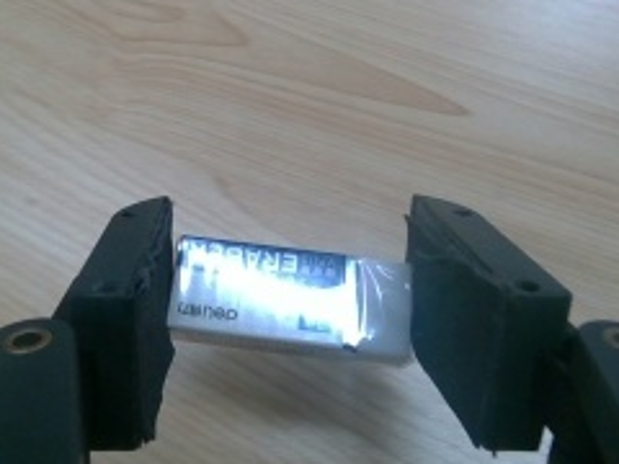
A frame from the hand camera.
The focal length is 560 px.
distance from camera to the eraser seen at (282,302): 3.5 in
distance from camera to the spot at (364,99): 6.7 in
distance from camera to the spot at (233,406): 5.2 in
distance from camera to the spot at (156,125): 6.4 in
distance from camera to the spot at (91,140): 6.3 in
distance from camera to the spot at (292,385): 5.3 in
